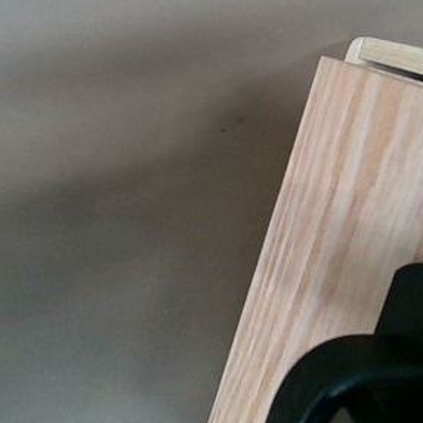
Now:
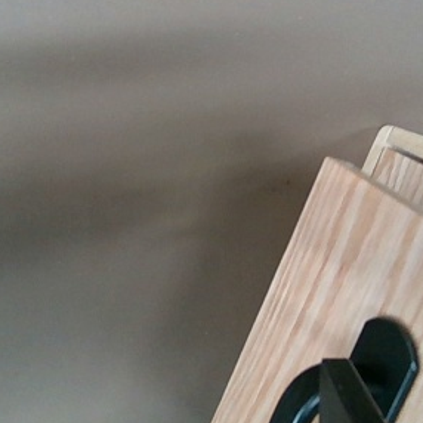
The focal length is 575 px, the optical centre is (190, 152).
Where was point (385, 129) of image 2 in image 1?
[356, 42]
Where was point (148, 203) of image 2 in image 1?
[67, 159]
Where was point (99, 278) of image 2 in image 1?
[20, 257]
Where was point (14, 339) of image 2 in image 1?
out of view
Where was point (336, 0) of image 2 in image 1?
out of view
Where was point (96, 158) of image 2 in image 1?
out of view
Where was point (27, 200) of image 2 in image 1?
out of view
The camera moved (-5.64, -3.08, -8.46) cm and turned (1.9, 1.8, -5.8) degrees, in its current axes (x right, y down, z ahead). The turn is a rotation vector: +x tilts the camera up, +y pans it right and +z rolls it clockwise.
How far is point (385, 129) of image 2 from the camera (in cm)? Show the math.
In image 1: (356, 42)
Lens distortion: small
Without the rotation = (356, 42) rotated by (-1.9, -1.8, 5.8) degrees = (345, 79)
Parallax in y = 79 − 129 = -50 px
Pixels from centre = 79 − 152 = -73 px
Depth = (focal length × move down − pixels from centre × move ahead) ÷ parallax = (575 × (-3.08) − (-73) × (-8.46)) ÷ (-50) = (-1771 − 617.58) ÷ (-50) = -2388.58 ÷ (-50) = 47.8 cm
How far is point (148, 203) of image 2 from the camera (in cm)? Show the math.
In image 1: (67, 159)
Lens distortion: small
Without the rotation = (67, 159) rotated by (-1.9, -1.8, 5.8) degrees = (47, 165)
Parallax in x = 47 − 148 = -101 px
Pixels from centre = 47 − 190 = -143 px
Depth = (focal length × move right − pixels from centre × move ahead) ÷ parallax = (575 × (-5.64) − (-143) × (-8.46)) ÷ (-101) = (-3243 − 1209.78) ÷ (-101) = -4452.78 ÷ (-101) = 44.1 cm
